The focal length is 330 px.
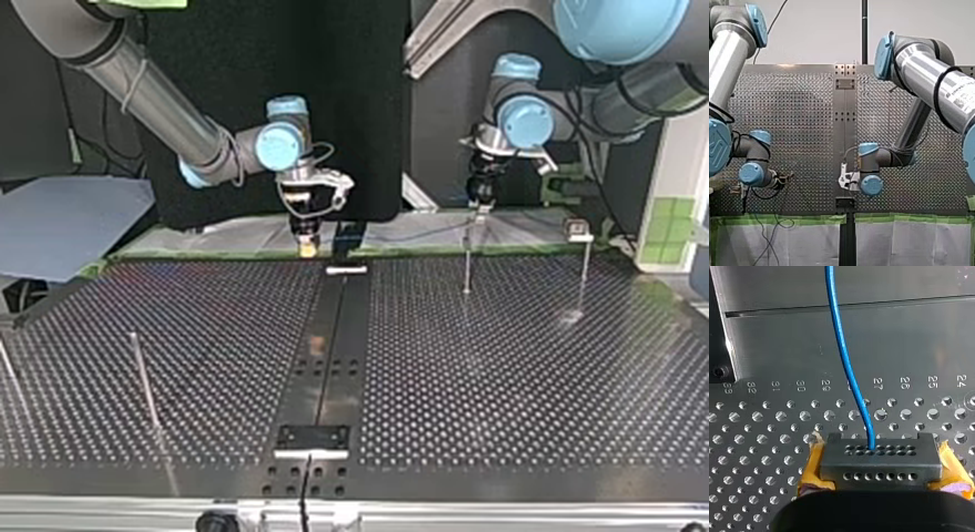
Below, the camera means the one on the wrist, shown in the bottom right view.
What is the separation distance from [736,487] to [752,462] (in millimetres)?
33

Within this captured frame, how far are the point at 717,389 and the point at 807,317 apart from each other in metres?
0.097

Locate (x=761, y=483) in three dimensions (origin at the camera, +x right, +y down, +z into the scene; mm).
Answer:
(-70, 74, 300)

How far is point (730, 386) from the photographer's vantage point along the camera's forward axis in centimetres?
27.4

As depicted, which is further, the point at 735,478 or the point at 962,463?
the point at 735,478

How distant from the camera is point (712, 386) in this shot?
0.278 m

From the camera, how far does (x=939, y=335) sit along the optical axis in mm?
223

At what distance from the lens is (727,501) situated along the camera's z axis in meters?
0.316

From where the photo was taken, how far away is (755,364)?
262mm

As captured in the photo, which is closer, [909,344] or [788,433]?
[909,344]

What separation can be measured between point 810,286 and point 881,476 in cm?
16.3

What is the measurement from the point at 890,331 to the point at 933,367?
0.039 m

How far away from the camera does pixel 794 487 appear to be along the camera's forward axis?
293mm

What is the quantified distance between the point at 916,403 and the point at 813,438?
0.088 meters

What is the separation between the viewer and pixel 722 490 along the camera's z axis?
31.6cm

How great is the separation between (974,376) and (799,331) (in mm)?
128

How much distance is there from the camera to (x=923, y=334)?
225 mm

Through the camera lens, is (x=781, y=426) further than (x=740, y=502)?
No

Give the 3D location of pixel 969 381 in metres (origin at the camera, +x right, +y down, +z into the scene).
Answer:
(0.089, -0.012, 0.229)

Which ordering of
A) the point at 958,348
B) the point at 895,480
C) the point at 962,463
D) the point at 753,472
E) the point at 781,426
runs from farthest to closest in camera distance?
the point at 753,472 → the point at 781,426 → the point at 962,463 → the point at 958,348 → the point at 895,480

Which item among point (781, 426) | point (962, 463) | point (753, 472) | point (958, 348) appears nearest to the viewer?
point (958, 348)

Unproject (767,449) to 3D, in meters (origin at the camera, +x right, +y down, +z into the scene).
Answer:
(-0.062, 0.042, 0.286)

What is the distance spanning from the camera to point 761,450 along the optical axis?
28.8 cm
